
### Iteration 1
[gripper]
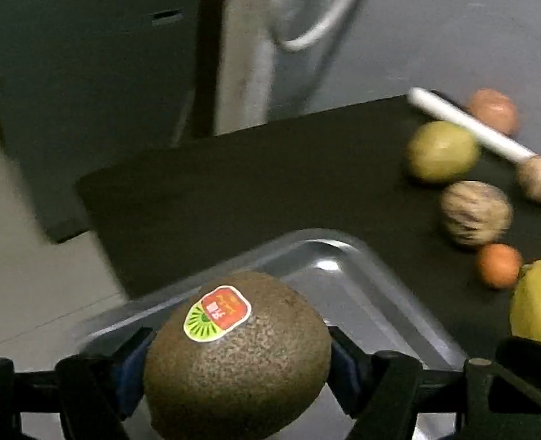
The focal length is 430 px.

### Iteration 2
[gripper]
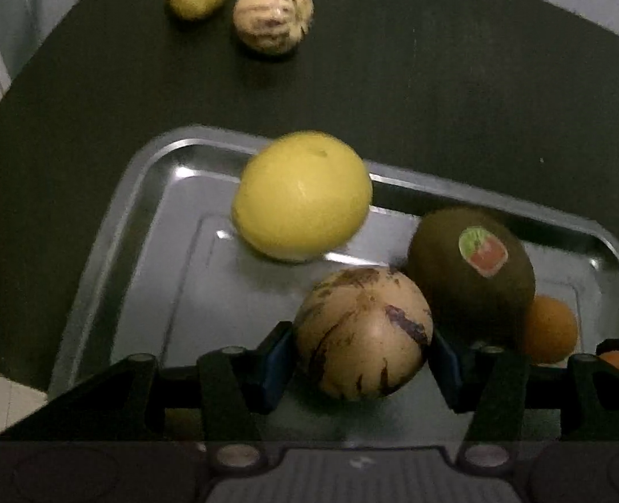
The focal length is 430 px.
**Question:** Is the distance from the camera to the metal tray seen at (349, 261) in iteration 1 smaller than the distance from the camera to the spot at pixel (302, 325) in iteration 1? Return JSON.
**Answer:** {"result": false}


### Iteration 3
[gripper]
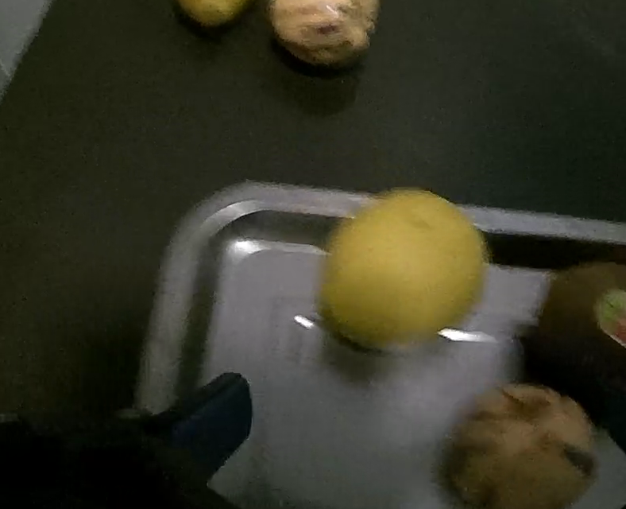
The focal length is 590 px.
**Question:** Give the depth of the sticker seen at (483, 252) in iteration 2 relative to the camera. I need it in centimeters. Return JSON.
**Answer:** {"result_cm": 17.4}

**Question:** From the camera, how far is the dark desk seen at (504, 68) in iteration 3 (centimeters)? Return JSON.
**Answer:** {"result_cm": 30.7}


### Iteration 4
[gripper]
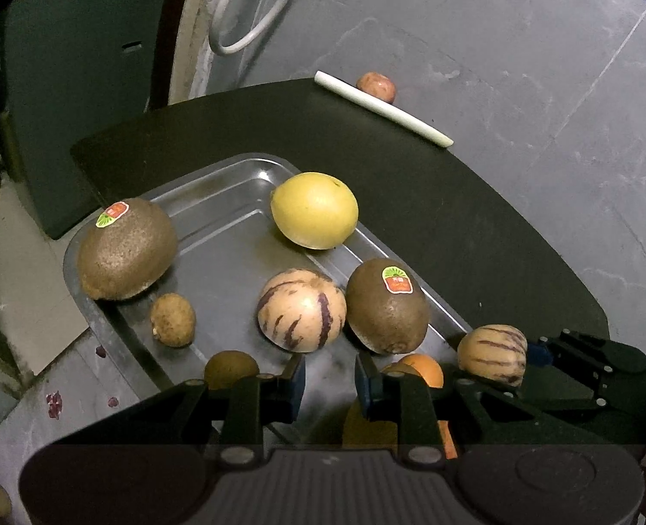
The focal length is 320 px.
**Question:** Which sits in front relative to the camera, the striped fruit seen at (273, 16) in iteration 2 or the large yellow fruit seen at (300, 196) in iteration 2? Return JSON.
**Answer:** {"result": "large yellow fruit"}

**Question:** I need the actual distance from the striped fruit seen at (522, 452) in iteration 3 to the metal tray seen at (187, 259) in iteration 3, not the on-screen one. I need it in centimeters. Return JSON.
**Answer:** {"result_cm": 15.2}

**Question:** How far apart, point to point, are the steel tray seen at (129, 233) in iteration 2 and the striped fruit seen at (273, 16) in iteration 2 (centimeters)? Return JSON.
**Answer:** {"result_cm": 15.8}

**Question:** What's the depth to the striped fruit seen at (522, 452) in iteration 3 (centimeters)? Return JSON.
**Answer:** {"result_cm": 17.9}

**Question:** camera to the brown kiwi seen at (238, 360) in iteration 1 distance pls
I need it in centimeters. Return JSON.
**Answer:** {"result_cm": 11.6}

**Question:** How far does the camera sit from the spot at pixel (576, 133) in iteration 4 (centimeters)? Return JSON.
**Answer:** {"result_cm": 35.2}

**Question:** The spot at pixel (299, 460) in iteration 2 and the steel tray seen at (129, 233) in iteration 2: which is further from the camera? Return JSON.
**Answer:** {"result": "steel tray seen at (129, 233) in iteration 2"}

